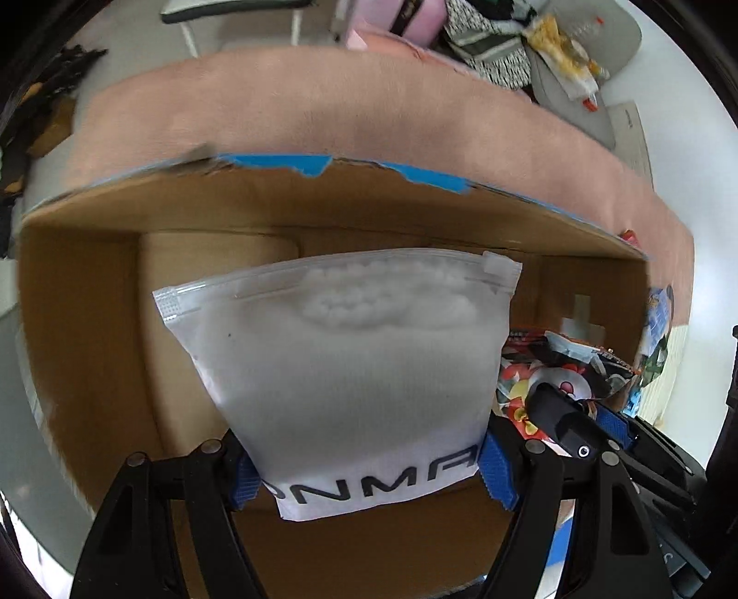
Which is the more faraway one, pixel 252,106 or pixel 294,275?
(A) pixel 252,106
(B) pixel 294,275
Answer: (A)
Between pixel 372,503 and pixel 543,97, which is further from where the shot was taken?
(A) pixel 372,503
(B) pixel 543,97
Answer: (B)
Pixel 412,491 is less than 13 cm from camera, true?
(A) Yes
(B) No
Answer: (A)
